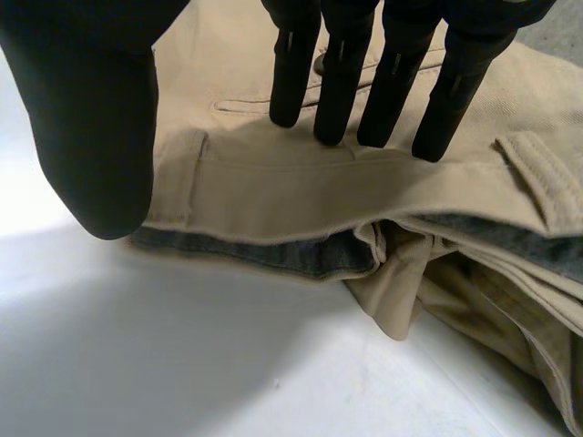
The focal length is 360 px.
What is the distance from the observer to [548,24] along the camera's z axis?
53.8 centimetres
